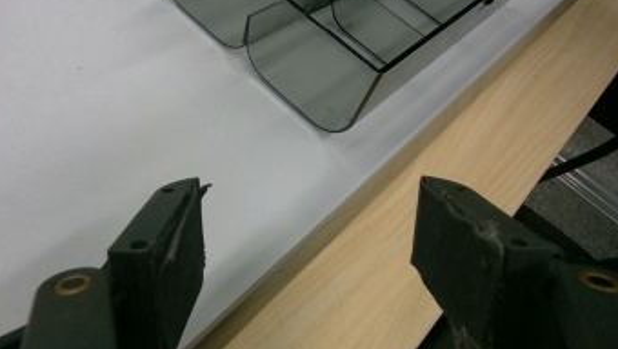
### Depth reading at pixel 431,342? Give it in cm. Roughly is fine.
16

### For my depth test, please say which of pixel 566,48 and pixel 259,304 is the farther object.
pixel 566,48

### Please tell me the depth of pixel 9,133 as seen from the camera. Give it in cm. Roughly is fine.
13

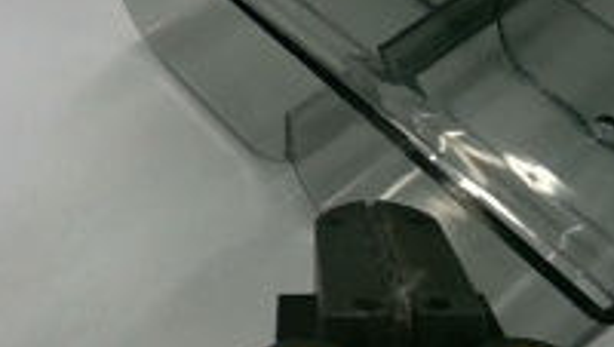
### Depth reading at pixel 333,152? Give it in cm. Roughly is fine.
13

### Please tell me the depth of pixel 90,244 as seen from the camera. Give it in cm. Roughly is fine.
14

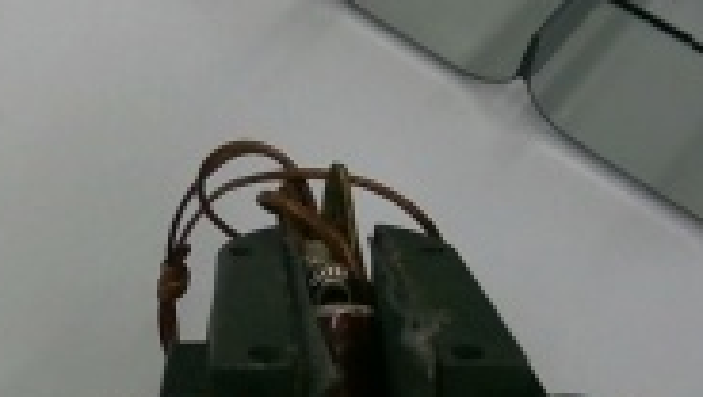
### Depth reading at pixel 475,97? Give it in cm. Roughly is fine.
20

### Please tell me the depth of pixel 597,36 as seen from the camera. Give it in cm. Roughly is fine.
16

